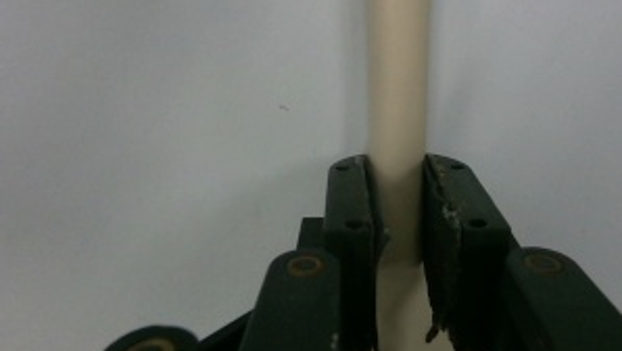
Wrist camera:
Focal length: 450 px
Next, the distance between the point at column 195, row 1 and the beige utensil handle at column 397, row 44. 2.1 inches
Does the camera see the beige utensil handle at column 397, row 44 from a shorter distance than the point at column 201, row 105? yep
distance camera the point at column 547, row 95 4.3 inches
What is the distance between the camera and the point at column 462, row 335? 2.9 inches
